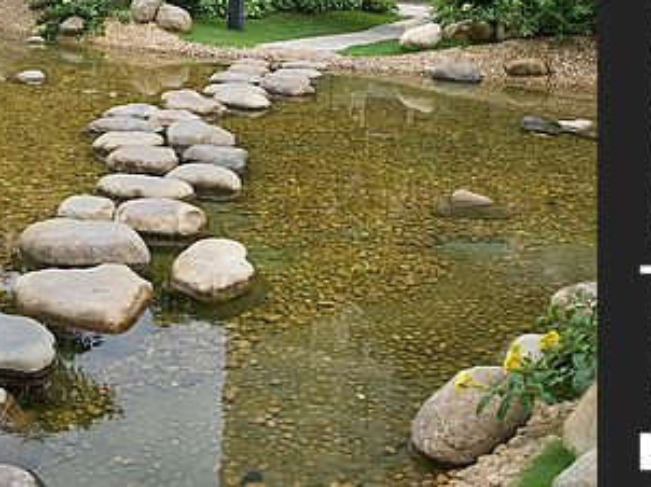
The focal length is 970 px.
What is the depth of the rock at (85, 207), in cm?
569.5
